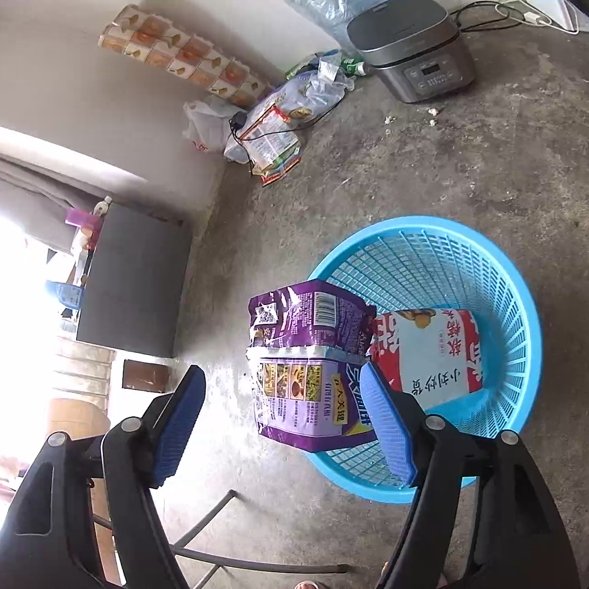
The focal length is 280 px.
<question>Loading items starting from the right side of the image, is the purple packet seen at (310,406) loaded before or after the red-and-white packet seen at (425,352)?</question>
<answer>after</answer>
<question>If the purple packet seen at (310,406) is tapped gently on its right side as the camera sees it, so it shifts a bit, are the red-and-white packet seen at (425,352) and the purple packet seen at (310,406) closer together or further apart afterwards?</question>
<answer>further apart</answer>
